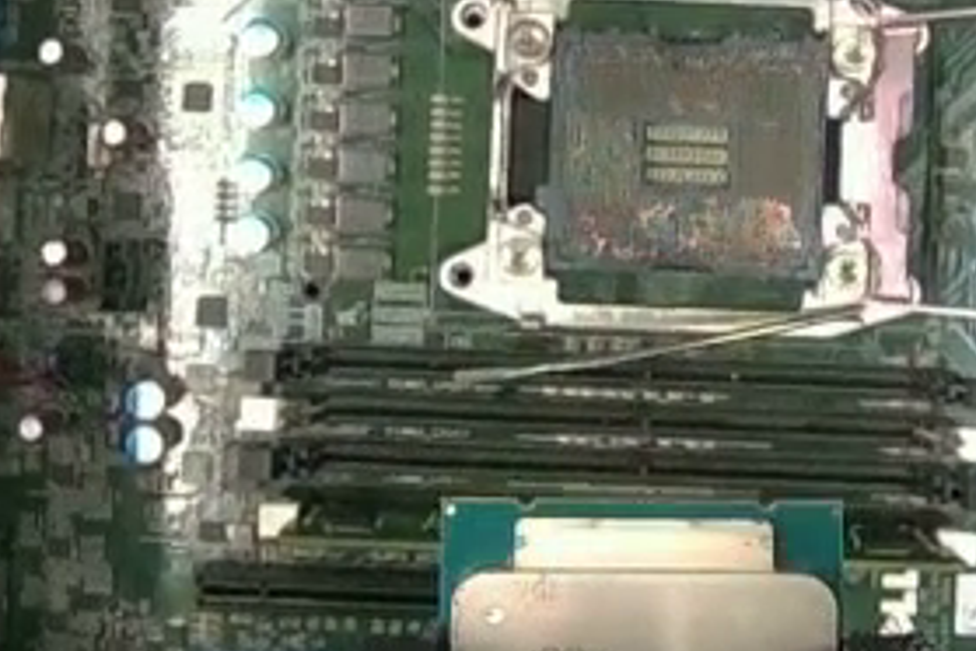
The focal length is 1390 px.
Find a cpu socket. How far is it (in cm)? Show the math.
Position in the image: (697, 138)
Edges: (491, 148), (897, 160)
Span in the image = sqrt((897 - 491)^2 + (160 - 148)^2) = 406 px
Actual span ≈ 8.6 cm
Distance = focal length * actual span / span in the image = 1390 * 8.6 / 406 = 29.4 cm
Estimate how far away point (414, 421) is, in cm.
29.7
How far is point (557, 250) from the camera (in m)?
0.30
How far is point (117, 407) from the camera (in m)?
0.30
